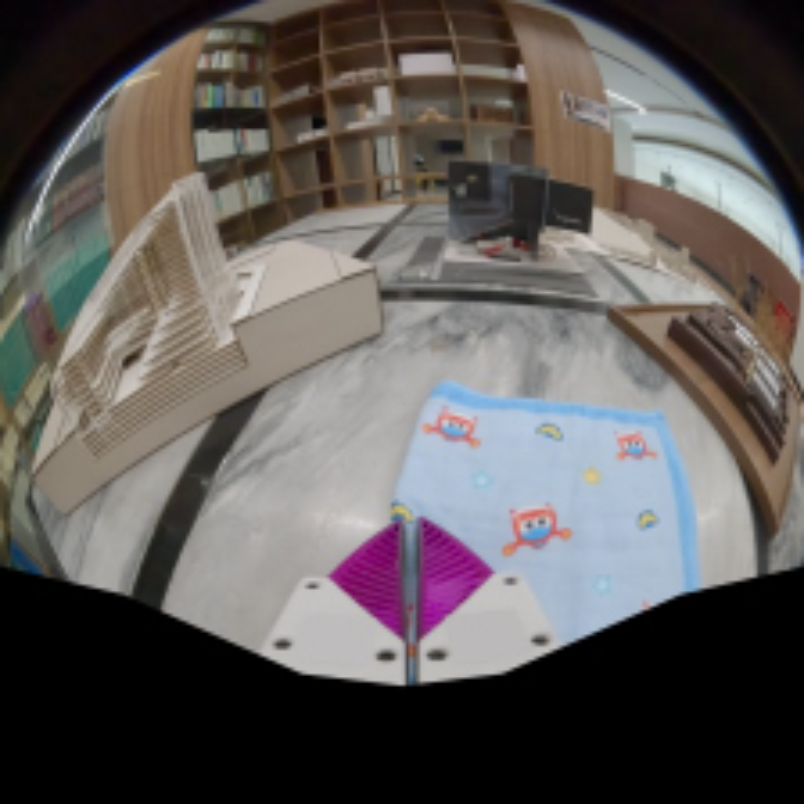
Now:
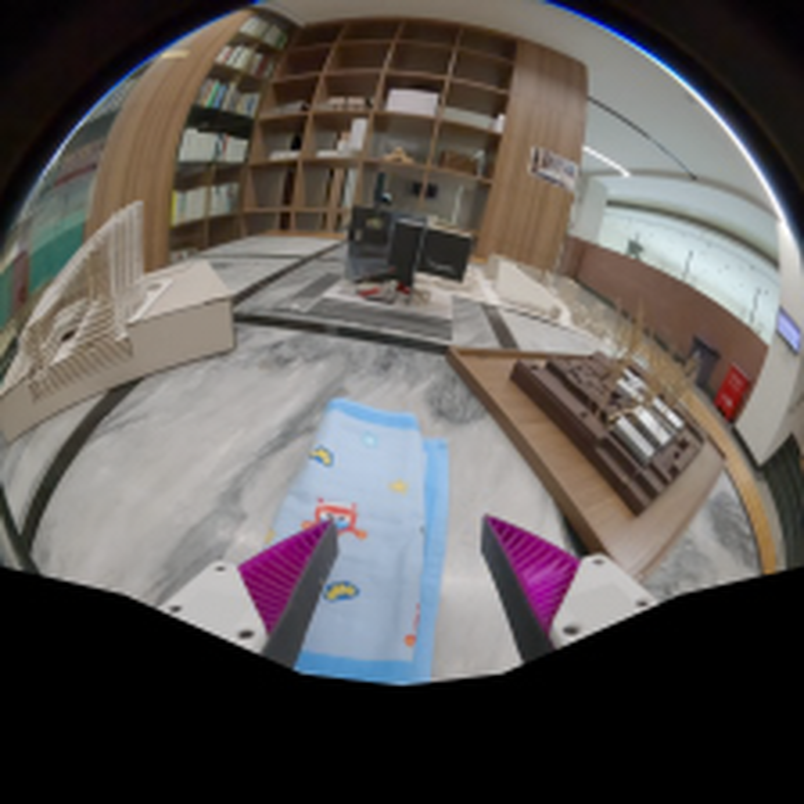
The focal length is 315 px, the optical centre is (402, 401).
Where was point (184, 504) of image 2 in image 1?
hidden
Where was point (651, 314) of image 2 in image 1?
[702, 247]
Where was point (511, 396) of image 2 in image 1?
[677, 354]
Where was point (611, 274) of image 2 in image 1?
[657, 209]
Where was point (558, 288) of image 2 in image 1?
[639, 232]
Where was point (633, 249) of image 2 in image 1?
[667, 181]
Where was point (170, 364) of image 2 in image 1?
[302, 364]
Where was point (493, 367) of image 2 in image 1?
[648, 324]
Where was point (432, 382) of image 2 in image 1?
[613, 346]
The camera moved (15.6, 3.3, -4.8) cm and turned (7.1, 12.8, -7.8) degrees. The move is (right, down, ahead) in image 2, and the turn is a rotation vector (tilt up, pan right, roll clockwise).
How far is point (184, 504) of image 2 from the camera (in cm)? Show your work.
In image 1: hidden, so can't triangulate
Depth by eye ≈ 21.2 cm
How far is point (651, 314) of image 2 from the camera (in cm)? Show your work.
In image 1: (702, 247)
Lens distortion: too large to triangulate
Depth by eye ≈ 366.5 cm
